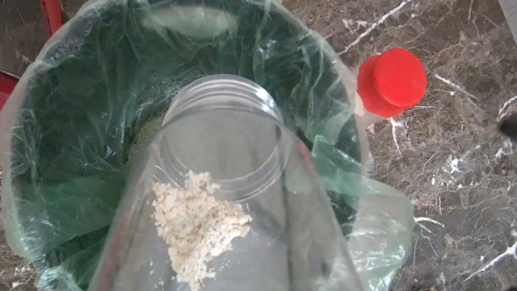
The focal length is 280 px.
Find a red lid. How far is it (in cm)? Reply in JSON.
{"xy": [392, 76], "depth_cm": 30.7}
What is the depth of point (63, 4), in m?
0.398
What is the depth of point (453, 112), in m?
0.463
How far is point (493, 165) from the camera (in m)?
0.463
